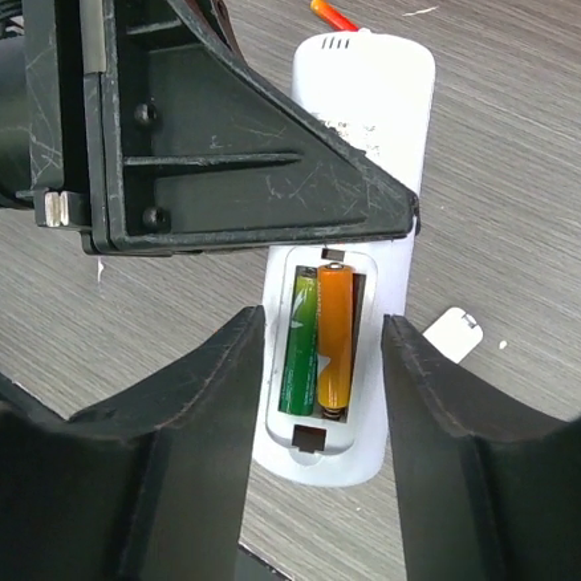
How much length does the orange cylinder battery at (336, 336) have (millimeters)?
Around 43mm
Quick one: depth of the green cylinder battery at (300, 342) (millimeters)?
Around 153mm
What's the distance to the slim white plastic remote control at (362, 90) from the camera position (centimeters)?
Around 15cm
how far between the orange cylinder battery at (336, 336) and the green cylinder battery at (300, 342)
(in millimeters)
Around 11mm
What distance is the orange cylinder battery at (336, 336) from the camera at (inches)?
Around 6in
